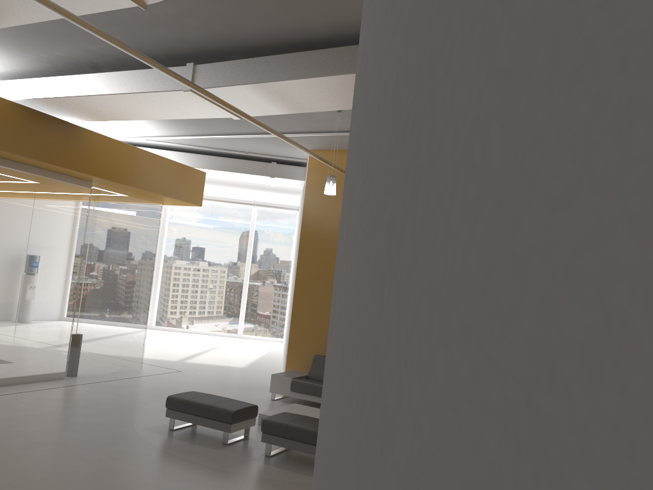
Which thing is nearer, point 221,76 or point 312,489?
point 312,489

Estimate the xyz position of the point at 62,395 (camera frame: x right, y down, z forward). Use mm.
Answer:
(-3805, 2162, 8140)

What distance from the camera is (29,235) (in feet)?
28.1

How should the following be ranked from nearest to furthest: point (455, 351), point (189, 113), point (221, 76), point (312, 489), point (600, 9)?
1. point (600, 9)
2. point (455, 351)
3. point (312, 489)
4. point (221, 76)
5. point (189, 113)

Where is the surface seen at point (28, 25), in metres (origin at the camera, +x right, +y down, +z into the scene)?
(-3.34, -2.46, 6.33)

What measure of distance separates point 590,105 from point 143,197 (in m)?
10.8

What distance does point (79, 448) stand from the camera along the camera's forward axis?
19.4 ft

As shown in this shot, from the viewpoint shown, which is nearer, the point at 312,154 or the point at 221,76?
the point at 221,76

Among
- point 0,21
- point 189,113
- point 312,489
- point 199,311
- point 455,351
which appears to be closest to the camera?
point 455,351

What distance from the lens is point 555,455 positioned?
0.44 meters

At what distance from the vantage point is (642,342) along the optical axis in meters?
0.35

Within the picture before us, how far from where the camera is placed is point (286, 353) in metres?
11.5

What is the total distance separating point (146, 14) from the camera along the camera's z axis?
5759mm

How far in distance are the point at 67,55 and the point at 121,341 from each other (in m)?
5.24

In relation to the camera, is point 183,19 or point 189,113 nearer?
point 183,19

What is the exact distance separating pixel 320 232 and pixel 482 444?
9.87 metres

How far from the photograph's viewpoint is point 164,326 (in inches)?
716

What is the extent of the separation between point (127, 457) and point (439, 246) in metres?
5.83

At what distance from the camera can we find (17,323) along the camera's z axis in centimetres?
847

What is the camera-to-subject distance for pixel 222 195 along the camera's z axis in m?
18.1

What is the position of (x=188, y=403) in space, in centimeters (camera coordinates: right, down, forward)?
(-167, 191, 683)

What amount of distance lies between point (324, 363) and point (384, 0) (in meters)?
8.35

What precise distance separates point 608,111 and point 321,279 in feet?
32.6
